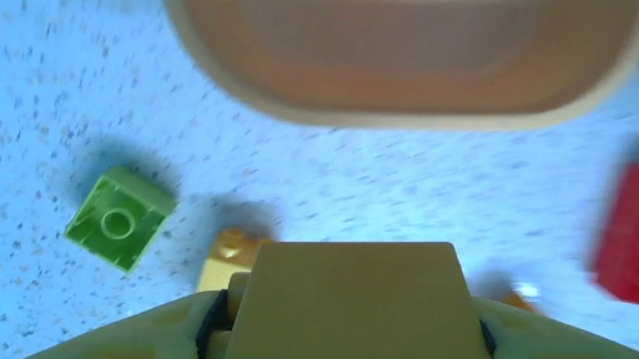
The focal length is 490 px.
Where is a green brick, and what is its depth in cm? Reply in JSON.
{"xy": [125, 210], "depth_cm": 19.9}
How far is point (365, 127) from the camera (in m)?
0.157
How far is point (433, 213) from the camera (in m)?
0.233
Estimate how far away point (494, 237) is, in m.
0.239
